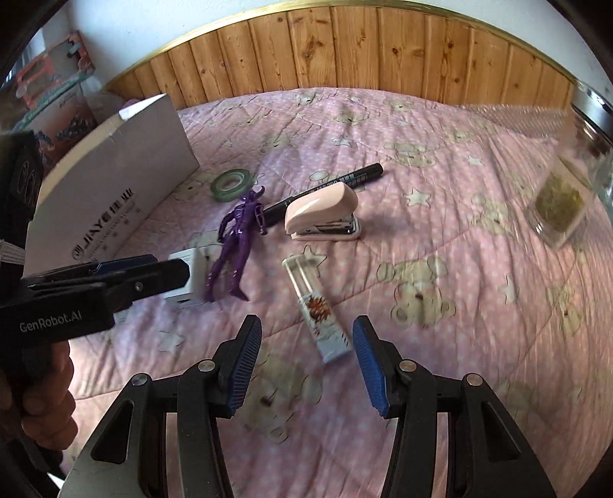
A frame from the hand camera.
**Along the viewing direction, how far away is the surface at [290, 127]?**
0.317m

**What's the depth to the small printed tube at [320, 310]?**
0.148m

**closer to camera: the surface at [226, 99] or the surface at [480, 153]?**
the surface at [480, 153]

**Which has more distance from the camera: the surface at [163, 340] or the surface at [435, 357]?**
the surface at [163, 340]

